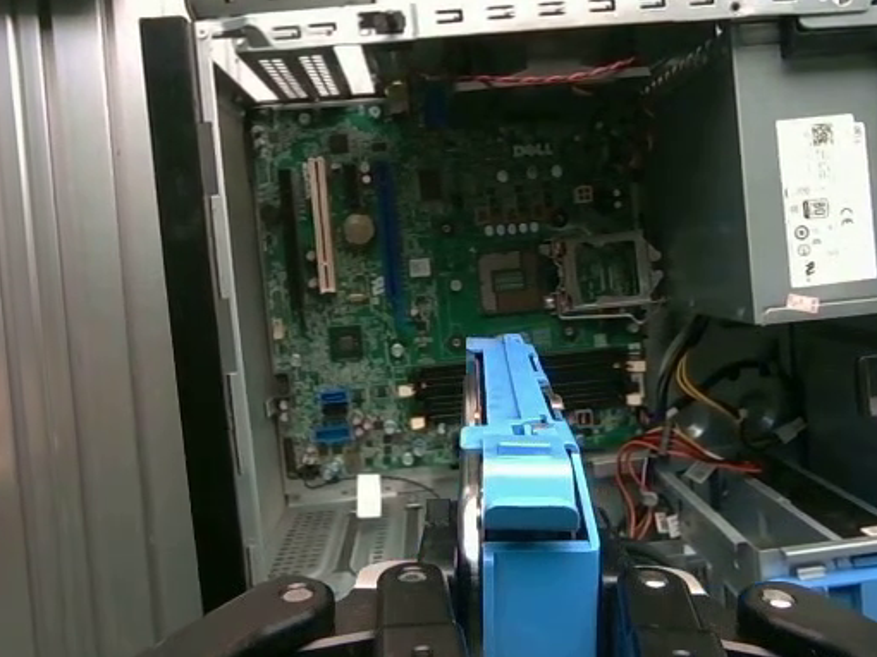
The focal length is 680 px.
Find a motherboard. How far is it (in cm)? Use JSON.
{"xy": [422, 229], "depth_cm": 44.5}
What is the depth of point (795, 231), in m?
0.315
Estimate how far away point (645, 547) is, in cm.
40.0
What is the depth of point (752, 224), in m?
0.314
